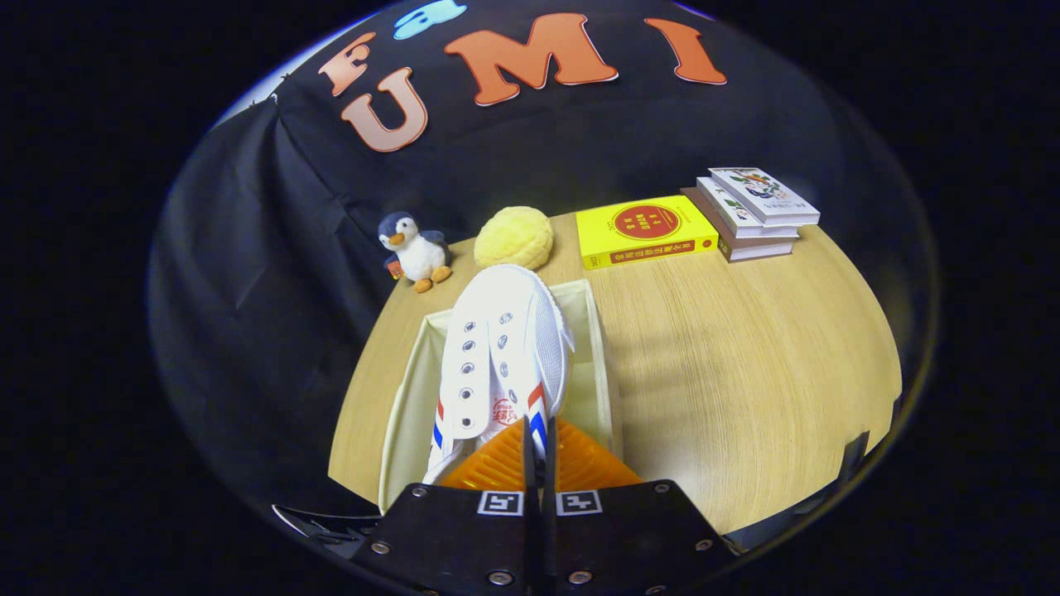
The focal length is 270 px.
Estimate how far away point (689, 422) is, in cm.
25.3
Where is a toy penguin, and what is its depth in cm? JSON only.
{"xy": [413, 249], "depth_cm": 57.3}
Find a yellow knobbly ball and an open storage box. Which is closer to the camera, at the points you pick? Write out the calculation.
Yellow knobbly ball: pixel (514, 237), depth: about 47.6 cm
Open storage box: pixel (601, 364), depth: about 18.3 cm
Comparison: 18.3 < 47.6
Answer: open storage box
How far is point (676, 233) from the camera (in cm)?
43.3
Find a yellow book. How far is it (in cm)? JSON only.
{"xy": [644, 231], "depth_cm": 46.5}
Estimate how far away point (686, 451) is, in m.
0.23
